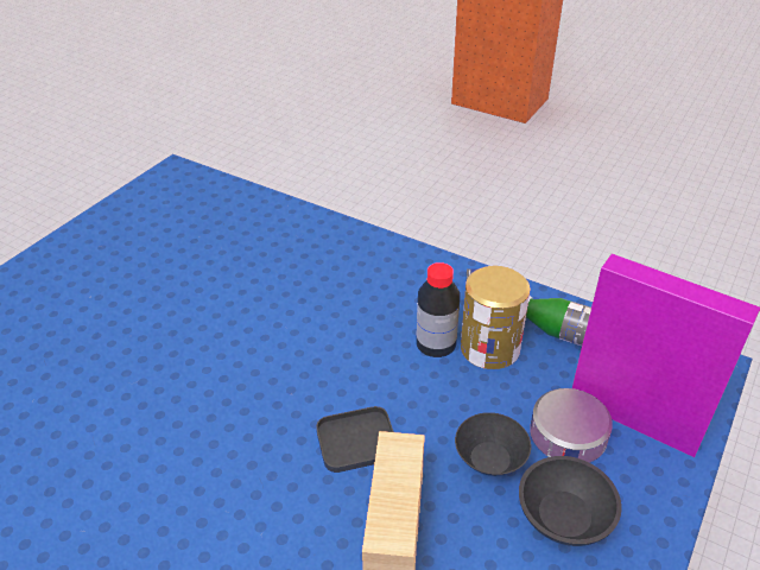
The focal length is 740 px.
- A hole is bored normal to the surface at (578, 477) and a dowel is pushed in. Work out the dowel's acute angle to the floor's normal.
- 54 degrees.
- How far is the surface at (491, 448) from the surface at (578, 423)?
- 9.8 cm.
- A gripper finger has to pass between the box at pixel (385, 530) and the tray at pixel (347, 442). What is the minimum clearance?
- 1.0 cm.
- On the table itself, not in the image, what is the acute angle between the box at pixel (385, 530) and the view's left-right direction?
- 83 degrees.
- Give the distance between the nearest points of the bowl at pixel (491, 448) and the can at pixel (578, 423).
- 1.4 cm.
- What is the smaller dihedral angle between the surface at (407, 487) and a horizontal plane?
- 0 degrees.
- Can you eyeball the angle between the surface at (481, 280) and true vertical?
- 90 degrees.
